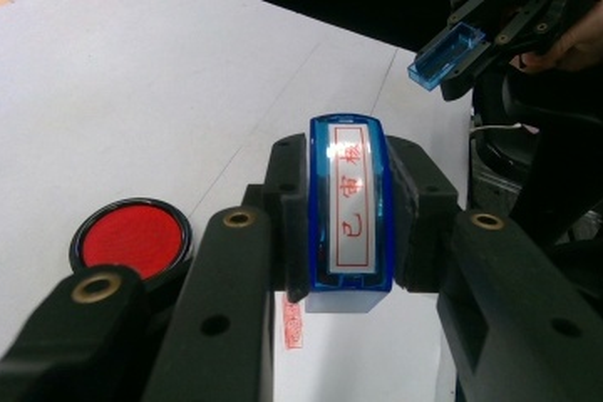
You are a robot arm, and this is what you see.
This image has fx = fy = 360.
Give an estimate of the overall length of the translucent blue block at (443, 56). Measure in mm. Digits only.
51

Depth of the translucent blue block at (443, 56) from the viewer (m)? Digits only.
0.250

